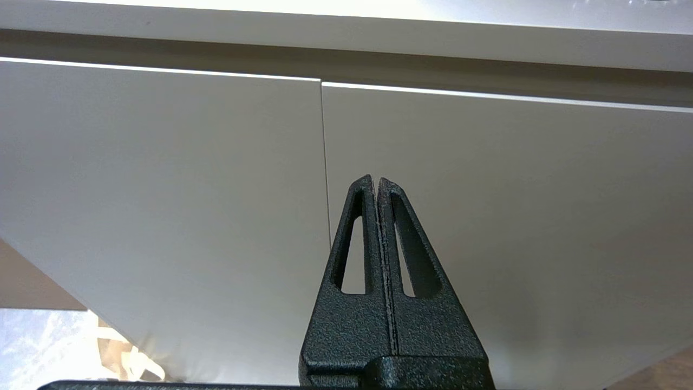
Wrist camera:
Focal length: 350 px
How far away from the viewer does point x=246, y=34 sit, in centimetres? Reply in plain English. About 24.7 centimeters from the camera.
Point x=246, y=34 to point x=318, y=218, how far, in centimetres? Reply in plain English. Estimated: 19.4 centimeters.
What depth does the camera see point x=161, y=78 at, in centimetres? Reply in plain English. Approximately 27.9 centimeters.
